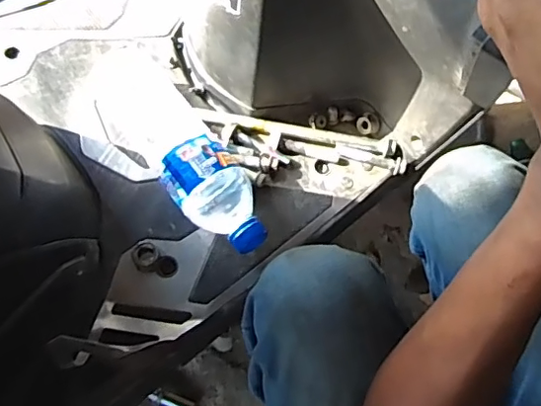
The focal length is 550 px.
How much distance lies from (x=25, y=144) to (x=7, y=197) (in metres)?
0.071

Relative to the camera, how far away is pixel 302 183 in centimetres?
55.9

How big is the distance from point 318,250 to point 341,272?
0.125 ft

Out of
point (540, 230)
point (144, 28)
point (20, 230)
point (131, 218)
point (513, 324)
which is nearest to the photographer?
point (540, 230)

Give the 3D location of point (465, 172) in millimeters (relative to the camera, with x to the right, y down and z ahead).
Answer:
(168, -26, 462)

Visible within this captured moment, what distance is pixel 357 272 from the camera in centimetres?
43.3

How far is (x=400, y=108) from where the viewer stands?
537 millimetres

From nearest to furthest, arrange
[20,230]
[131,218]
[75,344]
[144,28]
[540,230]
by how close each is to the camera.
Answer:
[540,230], [20,230], [75,344], [131,218], [144,28]

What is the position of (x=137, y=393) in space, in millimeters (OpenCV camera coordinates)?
(-115, 166, 495)

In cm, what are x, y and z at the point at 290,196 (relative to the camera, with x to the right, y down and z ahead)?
(2.1, -0.7, 55.2)

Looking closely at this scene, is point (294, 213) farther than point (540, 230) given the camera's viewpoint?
Yes

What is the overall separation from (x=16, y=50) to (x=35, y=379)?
1.136ft

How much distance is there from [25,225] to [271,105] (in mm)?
256

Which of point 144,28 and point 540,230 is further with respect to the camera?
point 144,28

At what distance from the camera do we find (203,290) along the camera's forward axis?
0.515 m

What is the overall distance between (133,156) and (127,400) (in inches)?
8.92

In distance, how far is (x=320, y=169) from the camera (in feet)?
1.868

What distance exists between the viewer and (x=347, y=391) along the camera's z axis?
0.427 metres

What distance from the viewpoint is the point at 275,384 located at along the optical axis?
17.62 inches

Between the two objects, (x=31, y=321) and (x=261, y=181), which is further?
(x=261, y=181)

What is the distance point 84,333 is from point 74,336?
1.2 centimetres

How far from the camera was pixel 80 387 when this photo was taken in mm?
463

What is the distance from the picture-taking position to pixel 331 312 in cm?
42.2
